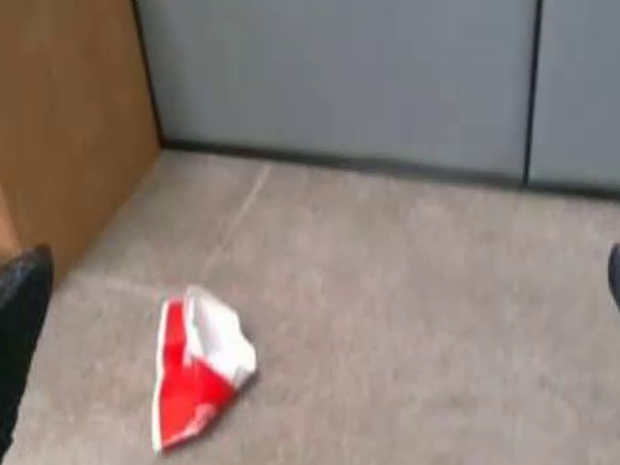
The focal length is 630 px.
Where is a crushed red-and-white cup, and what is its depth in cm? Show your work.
Position in the image: (206, 357)
Edges: (200, 431), (211, 294)
Span in pixels = sqrt((211 - 200)**2 + (431 - 294)**2) = 137 px
True span ~ 14.2 cm
Depth = focal length * true span / span in pixels = 630 * 14.2 / 137 = 65.3 cm
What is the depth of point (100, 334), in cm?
77.4
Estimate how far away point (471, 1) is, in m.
0.76
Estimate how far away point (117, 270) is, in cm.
85.5
